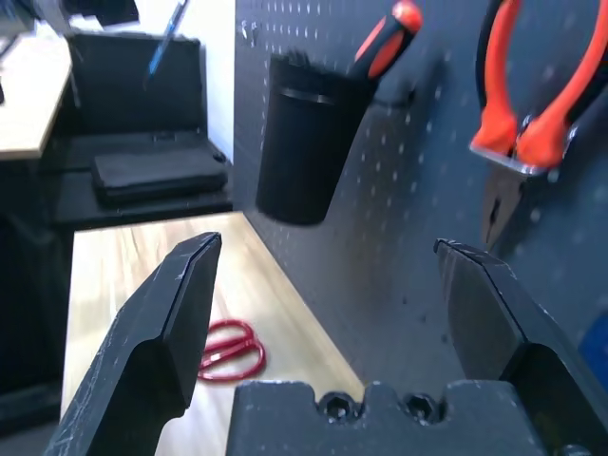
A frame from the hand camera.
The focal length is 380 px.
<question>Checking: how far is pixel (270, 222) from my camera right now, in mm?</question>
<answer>Roughly 605 millimetres.</answer>
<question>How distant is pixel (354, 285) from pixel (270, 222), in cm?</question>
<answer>Roughly 24.0 centimetres.</answer>
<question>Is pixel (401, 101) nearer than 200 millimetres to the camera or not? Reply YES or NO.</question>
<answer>NO.</answer>
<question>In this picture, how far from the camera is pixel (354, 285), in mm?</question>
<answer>Roughly 401 millimetres.</answer>
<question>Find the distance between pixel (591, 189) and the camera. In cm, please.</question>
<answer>Roughly 18.7 centimetres.</answer>
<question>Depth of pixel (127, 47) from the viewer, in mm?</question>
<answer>Roughly 1352 millimetres.</answer>
